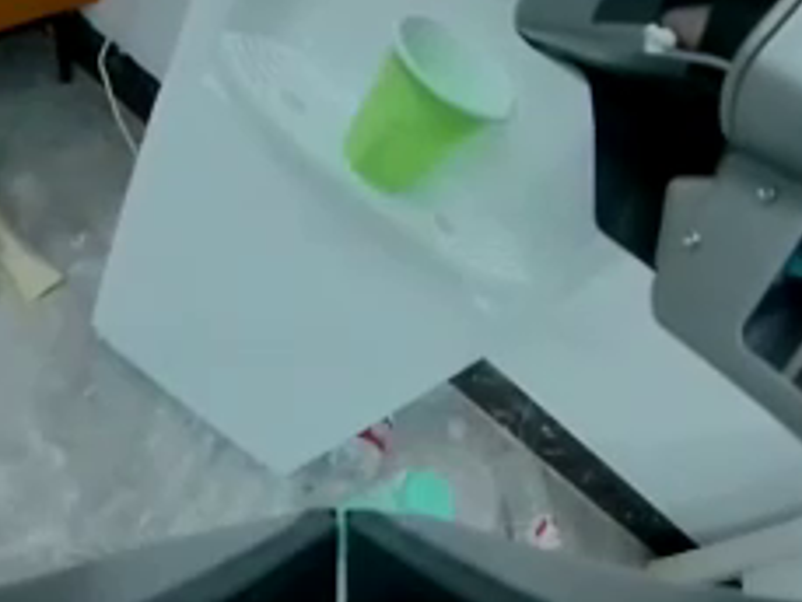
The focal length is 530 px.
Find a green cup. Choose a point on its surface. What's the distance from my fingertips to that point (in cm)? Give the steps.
Where the fingertips would meet: pixel (382, 497), depth ≈ 11.0 cm
Green cup: pixel (439, 89), depth ≈ 22.2 cm
Ahead = object depth − fingertip depth = 22.2 − 11.0 = 11.2 cm
Right of the fingertips ≈ 3.2 cm
Down from the fingertips ≈ -12.6 cm
Distance = √(ahead² + right² + down²) = √(11.2² + 3.2² + (-12.6)²) = 17.2 cm
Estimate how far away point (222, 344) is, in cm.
48.2
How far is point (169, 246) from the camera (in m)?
0.433
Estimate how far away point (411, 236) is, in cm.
29.5
